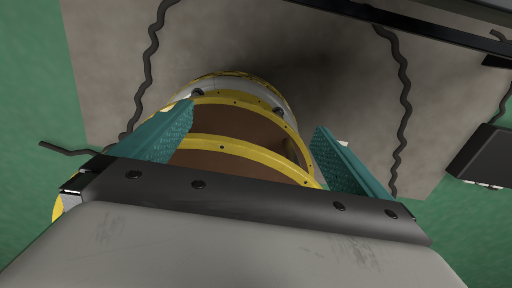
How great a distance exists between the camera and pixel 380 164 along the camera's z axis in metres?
1.120

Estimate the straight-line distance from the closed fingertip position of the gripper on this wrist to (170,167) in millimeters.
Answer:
119

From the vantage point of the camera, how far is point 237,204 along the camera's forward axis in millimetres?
64

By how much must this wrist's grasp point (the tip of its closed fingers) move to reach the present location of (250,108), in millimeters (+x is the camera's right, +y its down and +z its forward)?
(-13, -72, 323)

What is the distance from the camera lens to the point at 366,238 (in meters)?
0.063

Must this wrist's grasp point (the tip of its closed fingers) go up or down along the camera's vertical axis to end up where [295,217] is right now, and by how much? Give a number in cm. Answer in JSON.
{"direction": "down", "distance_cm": 4.0}

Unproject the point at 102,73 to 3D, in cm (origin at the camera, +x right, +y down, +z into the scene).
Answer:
(-67.1, -30.8, 88.5)

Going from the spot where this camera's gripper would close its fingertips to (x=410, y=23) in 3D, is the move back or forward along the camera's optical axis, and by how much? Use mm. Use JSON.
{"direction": "forward", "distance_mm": 409}

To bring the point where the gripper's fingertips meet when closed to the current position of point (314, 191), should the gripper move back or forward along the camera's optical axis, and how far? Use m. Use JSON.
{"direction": "back", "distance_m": 0.107}

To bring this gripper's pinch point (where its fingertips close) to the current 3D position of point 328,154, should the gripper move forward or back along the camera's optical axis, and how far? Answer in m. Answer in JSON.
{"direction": "back", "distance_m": 0.033}

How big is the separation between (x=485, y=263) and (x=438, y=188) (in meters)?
1.015

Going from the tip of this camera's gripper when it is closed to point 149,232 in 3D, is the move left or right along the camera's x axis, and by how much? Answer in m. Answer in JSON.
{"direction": "left", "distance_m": 0.024}

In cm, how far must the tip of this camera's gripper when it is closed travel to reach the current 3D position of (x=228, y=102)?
33.3

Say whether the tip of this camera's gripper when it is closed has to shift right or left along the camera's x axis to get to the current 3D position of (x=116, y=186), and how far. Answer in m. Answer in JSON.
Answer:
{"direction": "left", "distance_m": 0.040}

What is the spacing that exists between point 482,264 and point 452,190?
94.3 centimetres

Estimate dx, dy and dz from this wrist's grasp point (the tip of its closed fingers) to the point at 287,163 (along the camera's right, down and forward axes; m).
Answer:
(0.051, 0.047, 0.133)

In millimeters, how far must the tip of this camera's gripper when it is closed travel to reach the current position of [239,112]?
335

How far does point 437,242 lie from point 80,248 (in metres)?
2.058

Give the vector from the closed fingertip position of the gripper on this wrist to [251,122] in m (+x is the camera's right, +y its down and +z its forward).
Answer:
(-0.010, -0.039, 0.339)

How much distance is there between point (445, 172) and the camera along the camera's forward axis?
1.148 m
